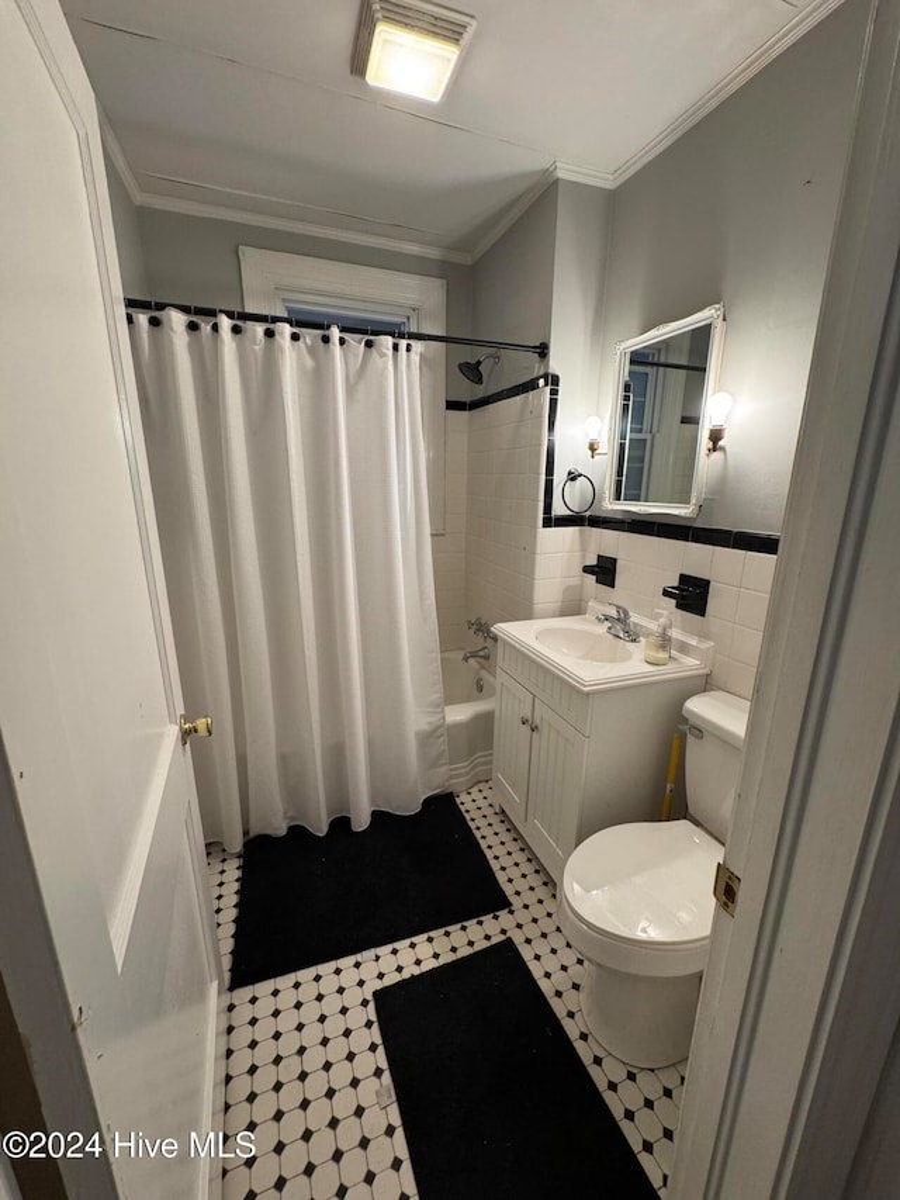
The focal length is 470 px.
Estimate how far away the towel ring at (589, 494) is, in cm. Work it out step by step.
Edge pixels: (578, 469), (578, 516)
Physical size: about 19.4 cm
Apparent size = 516 - 469 = 47 px
Distance = focal length * physical size / apparent size = 470 * 19.4 / 47 = 194.0 cm
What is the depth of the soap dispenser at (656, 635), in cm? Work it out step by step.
Edge pixels: (660, 611), (656, 666)
Physical size: about 17.7 cm
Apparent size = sqrt((660 - 656)^2 + (666 - 611)^2) = 55 px
Distance = focal length * physical size / apparent size = 470 * 17.7 / 55 = 151.3 cm
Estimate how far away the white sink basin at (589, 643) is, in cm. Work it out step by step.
Edge pixels: (535, 635), (631, 651)
Physical size: about 37.5 cm
Apparent size = sqrt((631 - 535)^2 + (651 - 635)^2) = 97 px
Distance = focal length * physical size / apparent size = 470 * 37.5 / 97 = 181.7 cm
